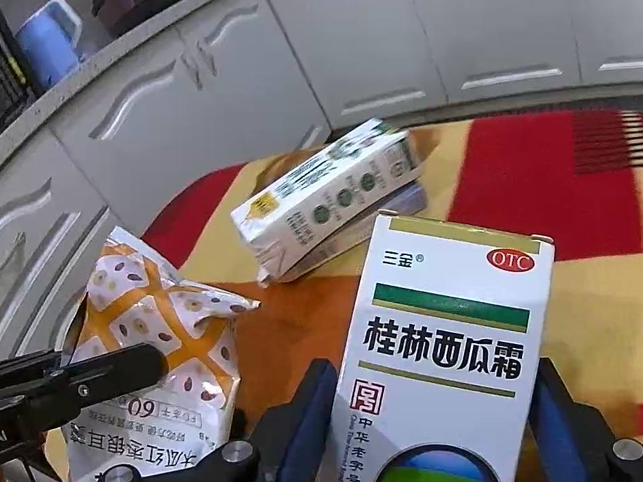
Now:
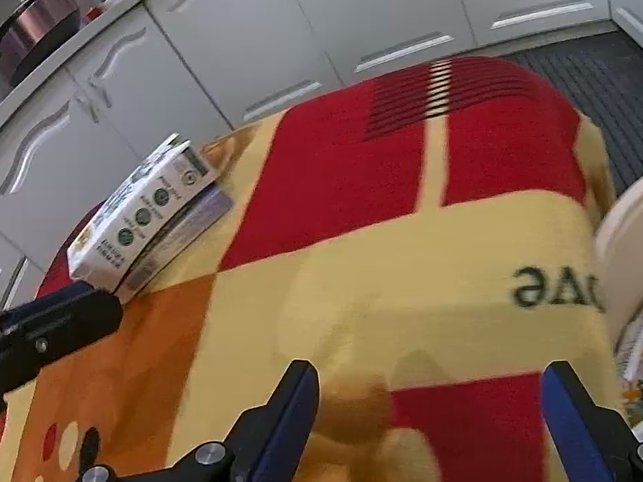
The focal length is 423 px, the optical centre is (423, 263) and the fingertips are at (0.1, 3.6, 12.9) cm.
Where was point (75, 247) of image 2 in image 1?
[247, 212]
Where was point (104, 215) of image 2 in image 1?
[293, 186]
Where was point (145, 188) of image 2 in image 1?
[353, 169]
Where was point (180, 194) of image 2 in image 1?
[386, 184]
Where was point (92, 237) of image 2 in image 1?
[280, 206]
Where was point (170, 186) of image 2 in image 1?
[379, 173]
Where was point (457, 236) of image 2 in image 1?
out of view
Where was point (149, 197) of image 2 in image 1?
[355, 179]
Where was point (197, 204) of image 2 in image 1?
[395, 197]
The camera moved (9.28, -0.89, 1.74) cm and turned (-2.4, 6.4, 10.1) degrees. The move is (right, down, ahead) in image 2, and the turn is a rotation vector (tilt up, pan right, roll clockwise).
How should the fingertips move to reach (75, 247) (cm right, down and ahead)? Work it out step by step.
Same point in image 1: (247, 212)
Lens distortion: too large to triangulate
Depth by eye ≈ 20.9 cm
Right of the camera ≈ -23.0 cm
Down from the camera ≈ -1.1 cm
Offset = (right, down, depth) - fingertips = (-23.0, -1.1, 20.9) - (0.1, 3.6, 12.9) = (-23.1, -4.7, 8.0) cm
If I closed now, would that point be between the fingertips? no
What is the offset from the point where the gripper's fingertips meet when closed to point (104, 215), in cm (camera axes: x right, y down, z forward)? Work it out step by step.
Same point in image 1: (293, 186)
Lens distortion: too large to triangulate
Depth by eye ≈ 21.3 cm
Right of the camera ≈ -20.5 cm
Down from the camera ≈ -3.1 cm
Offset = (right, down, depth) - fingertips = (-20.5, -3.1, 21.3) - (0.1, 3.6, 12.9) = (-20.6, -6.7, 8.4) cm
If I closed now, would that point be between the fingertips? no
